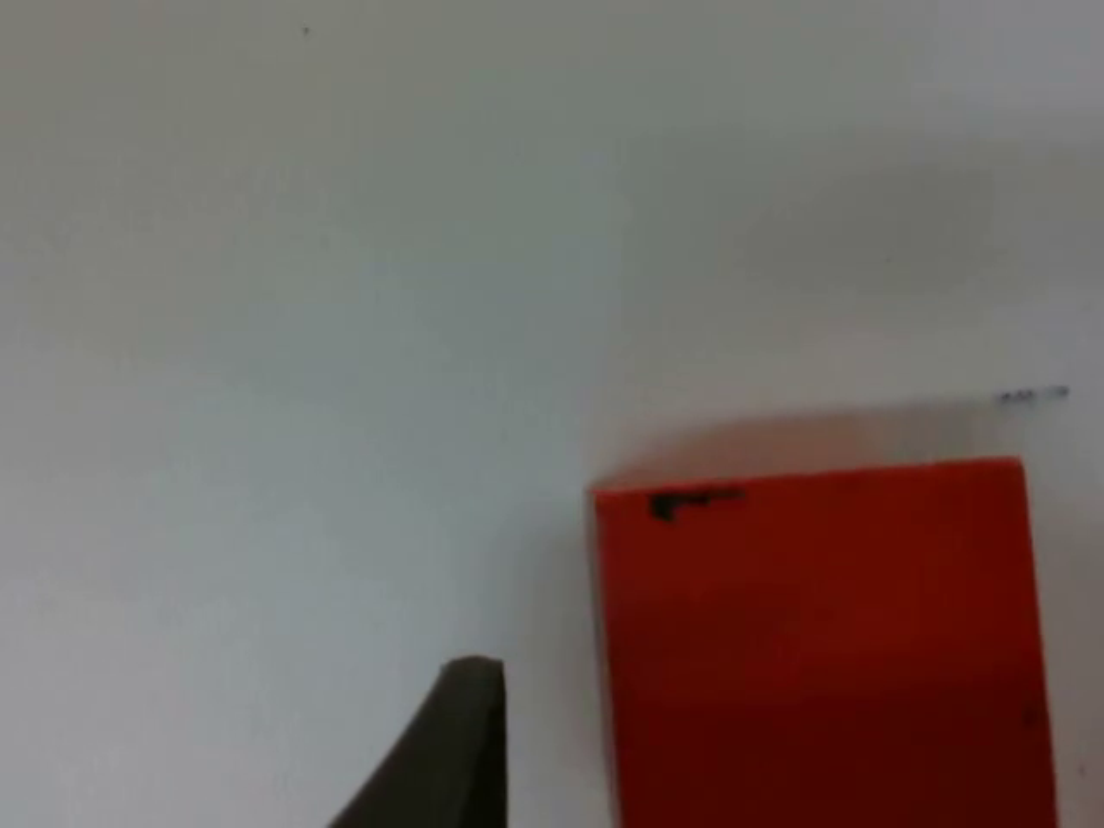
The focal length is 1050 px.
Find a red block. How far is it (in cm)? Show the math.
Location: (825, 647)
Edge pixels: (610, 676), (1040, 642)
Size in the image = sqrt((1040 - 610)^2 + (676 - 642)^2) = 431 px
Physical size: about 5.0 cm
Depth = focal length * physical size / size in the image = 1050 * 5.0 / 431 = 12.2 cm
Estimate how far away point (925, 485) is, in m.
0.122
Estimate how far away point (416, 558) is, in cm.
16.9
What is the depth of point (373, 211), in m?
0.170
